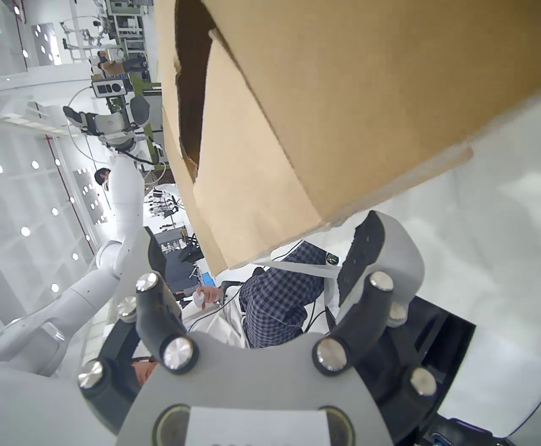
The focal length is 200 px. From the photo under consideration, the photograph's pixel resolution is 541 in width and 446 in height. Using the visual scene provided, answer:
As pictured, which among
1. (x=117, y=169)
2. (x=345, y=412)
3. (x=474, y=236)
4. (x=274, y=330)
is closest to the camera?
(x=345, y=412)

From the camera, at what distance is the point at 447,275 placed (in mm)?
181

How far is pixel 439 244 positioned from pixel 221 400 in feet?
0.742

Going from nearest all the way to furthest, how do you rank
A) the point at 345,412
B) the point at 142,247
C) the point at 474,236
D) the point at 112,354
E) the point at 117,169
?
1. the point at 345,412
2. the point at 112,354
3. the point at 142,247
4. the point at 474,236
5. the point at 117,169

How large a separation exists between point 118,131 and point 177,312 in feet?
1.545

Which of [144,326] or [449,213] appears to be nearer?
[144,326]

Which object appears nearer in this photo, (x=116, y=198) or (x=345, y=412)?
(x=345, y=412)

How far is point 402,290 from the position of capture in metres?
0.075

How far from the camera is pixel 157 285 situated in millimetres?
78

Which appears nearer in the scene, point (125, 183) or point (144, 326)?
point (144, 326)

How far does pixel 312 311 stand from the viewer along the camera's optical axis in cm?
76.4

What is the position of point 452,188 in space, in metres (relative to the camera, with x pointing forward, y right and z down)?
(0.162, 0.162, -0.022)

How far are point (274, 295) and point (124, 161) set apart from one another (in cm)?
59.0

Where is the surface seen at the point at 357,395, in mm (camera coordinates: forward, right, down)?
(47, 24, 46)

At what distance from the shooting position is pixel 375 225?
89 mm

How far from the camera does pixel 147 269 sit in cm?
9.2

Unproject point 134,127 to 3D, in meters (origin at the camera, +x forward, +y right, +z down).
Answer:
(0.412, -0.270, -0.180)

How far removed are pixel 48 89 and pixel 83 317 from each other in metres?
6.453

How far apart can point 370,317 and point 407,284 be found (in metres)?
0.025

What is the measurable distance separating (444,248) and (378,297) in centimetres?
17.4

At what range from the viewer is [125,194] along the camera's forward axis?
526mm

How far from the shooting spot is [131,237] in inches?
21.48

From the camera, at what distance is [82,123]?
368 millimetres
